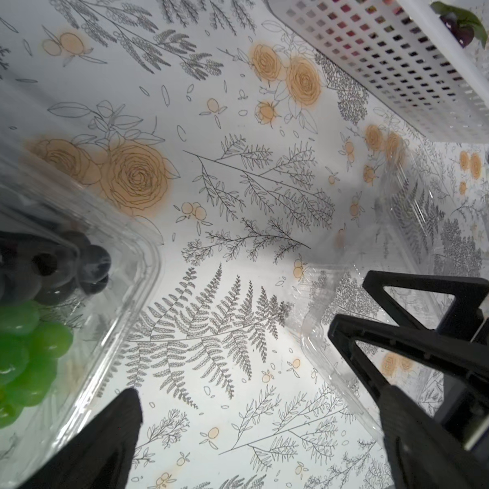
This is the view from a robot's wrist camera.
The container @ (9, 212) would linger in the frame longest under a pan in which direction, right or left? left
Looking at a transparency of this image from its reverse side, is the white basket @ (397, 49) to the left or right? left
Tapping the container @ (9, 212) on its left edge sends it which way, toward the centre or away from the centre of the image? toward the centre
